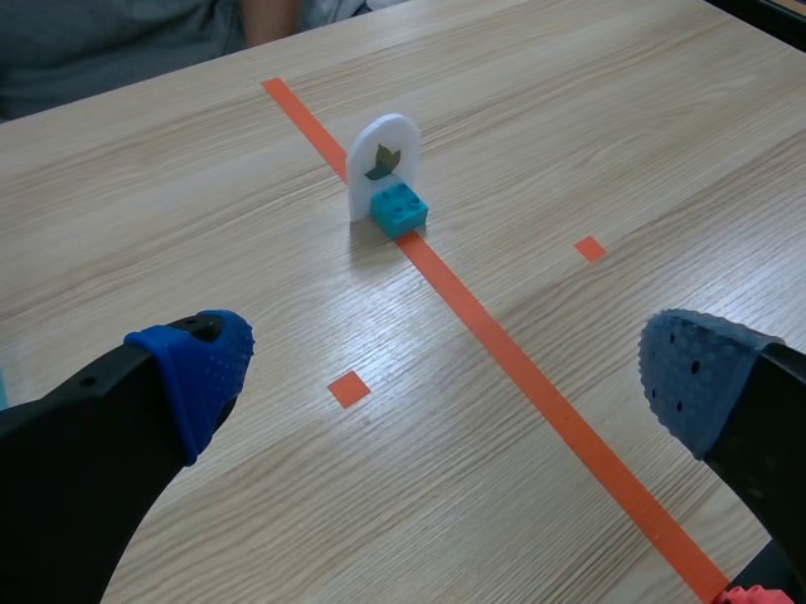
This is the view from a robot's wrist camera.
### Hey, how wide's the blue brick near x=398, y=210?
1: 2.0 centimetres
2: 1.1 centimetres
3: 3.6 centimetres
4: 6.7 centimetres
3: 3.6 centimetres

### depth of the blue brick near x=398, y=210
1: 36.2 centimetres
2: 54.3 centimetres
1: 36.2 centimetres

